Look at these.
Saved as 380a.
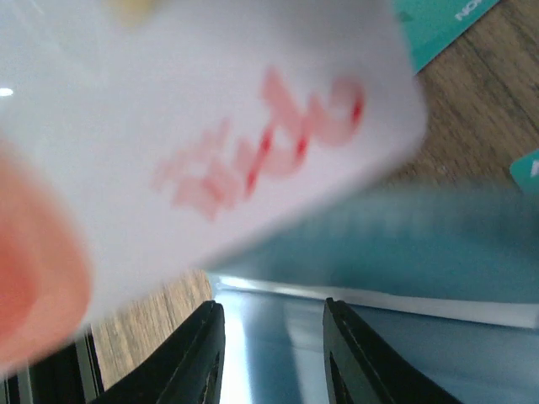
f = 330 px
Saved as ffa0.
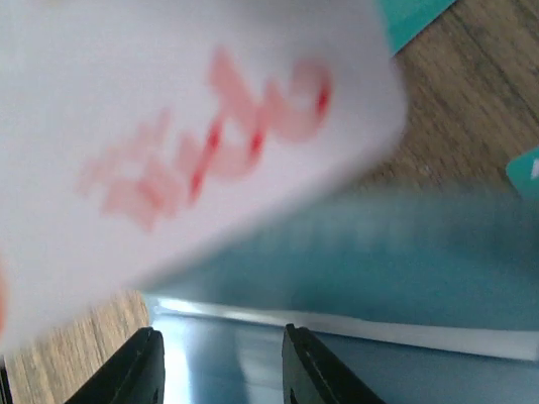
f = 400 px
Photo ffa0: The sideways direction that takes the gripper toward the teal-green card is right.
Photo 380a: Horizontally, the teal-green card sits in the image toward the right.
